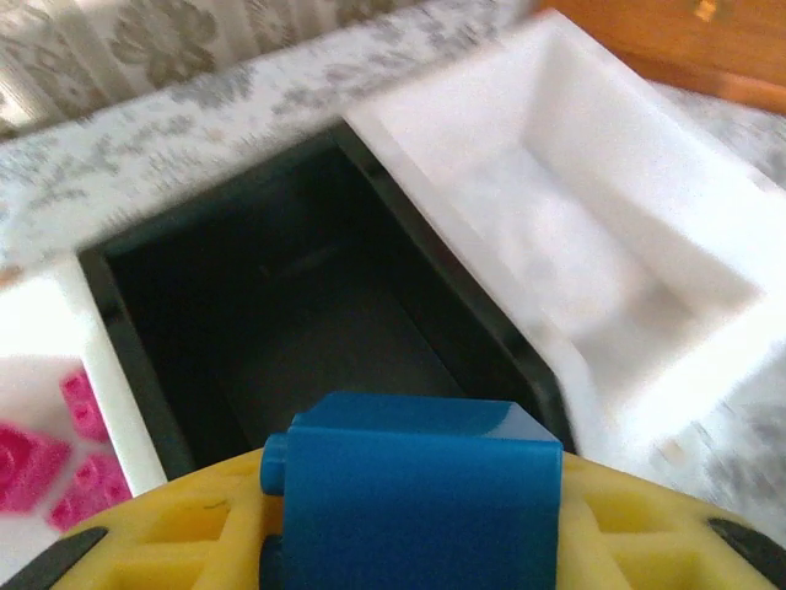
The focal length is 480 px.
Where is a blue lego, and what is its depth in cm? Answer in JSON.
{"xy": [410, 492], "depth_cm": 5.7}
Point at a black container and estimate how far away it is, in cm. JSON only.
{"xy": [299, 283], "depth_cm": 25.6}
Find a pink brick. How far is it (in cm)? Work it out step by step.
Location: (33, 457)
Endpoints: (35, 433), (35, 504)
Size in the image = 504 − 433 = 71 px
True size ≈ 3.1 cm
Depth = focal length × true size ÷ size in the image = 480 × 3.1 ÷ 71 = 21.0 cm
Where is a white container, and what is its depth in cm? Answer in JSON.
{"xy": [620, 236], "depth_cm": 26.0}
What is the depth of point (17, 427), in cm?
21.1
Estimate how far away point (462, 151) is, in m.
0.264
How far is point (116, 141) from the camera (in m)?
0.308
